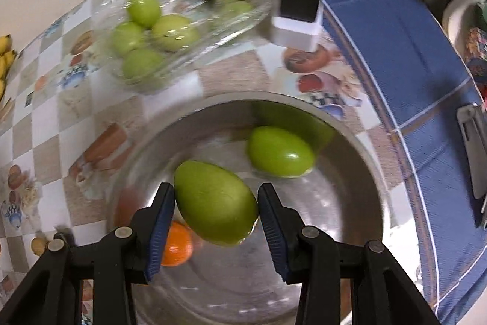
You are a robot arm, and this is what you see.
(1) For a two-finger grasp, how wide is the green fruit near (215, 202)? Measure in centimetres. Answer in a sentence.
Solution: The real-world width of the green fruit near (215, 202) is close to 5.4 cm.
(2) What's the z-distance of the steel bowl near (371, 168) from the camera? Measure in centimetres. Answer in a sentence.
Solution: The camera sees the steel bowl near (371, 168) at a depth of 14.6 cm.
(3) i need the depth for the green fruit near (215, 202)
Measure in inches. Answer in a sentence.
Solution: From the viewpoint of this photo, the green fruit near (215, 202) is 4.3 in away.
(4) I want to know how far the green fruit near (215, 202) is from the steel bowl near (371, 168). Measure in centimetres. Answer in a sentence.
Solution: The distance of the green fruit near (215, 202) from the steel bowl near (371, 168) is about 12.6 cm.
